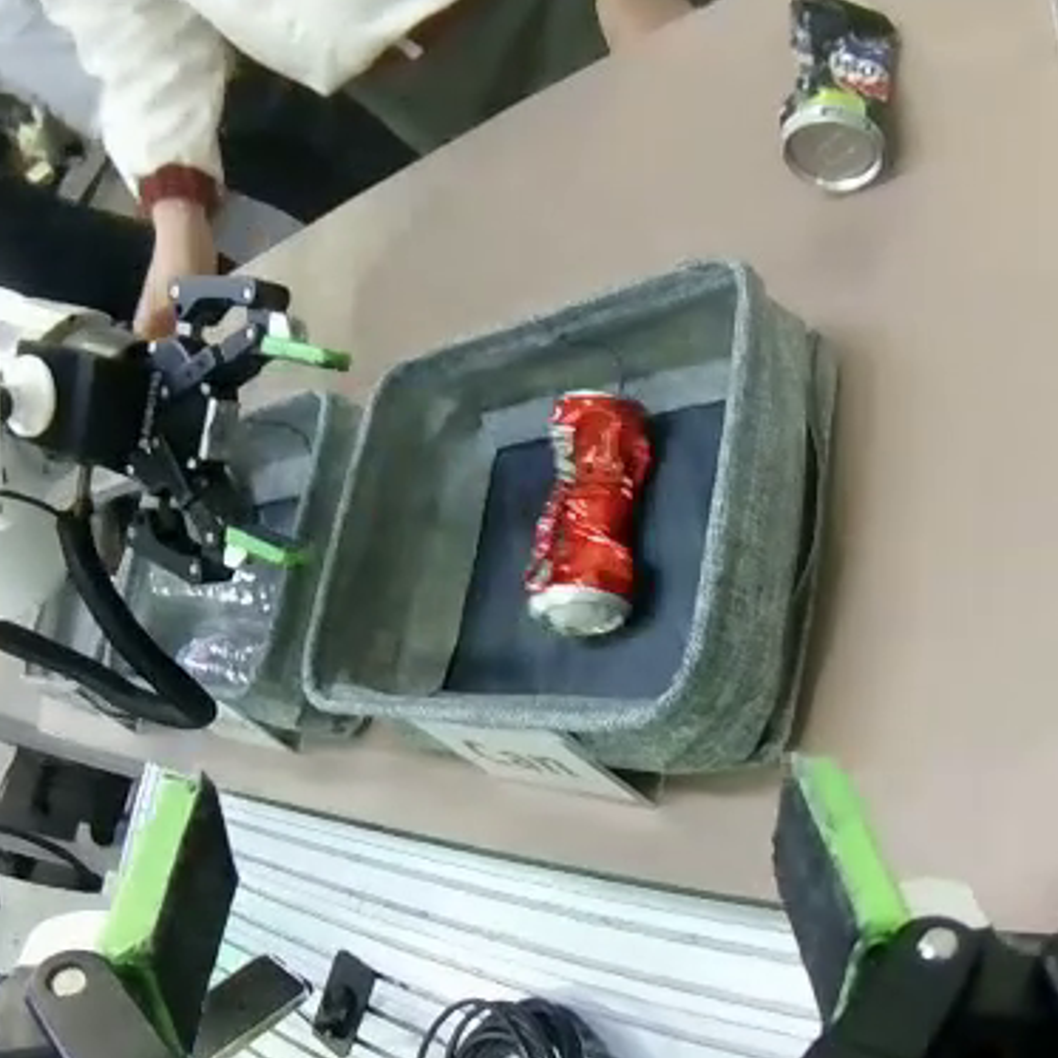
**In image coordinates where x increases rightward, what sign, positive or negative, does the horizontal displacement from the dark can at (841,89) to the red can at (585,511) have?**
negative

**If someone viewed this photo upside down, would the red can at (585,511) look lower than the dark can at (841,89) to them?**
no

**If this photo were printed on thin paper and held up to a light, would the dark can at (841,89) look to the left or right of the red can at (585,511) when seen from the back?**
left

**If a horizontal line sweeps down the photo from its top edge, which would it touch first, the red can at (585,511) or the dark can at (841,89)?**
the dark can

